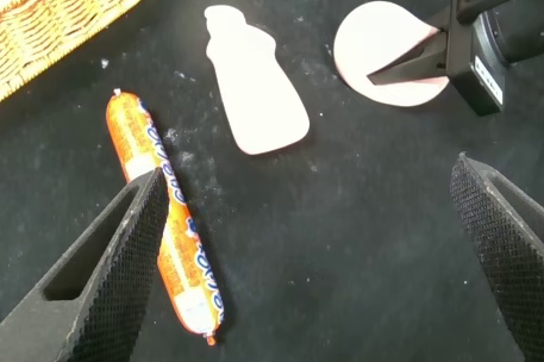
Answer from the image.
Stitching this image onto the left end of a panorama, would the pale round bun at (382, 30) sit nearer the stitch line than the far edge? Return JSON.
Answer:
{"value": "yes"}
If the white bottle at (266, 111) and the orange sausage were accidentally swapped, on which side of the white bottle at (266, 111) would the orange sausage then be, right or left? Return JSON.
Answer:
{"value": "right"}
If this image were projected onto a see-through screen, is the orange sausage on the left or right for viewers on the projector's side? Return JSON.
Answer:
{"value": "left"}
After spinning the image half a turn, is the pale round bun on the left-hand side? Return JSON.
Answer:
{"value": "yes"}
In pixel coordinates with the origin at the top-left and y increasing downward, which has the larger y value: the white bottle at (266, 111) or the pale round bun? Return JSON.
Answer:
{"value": "the white bottle"}
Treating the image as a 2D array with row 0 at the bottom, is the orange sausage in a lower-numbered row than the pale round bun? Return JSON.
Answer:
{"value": "yes"}
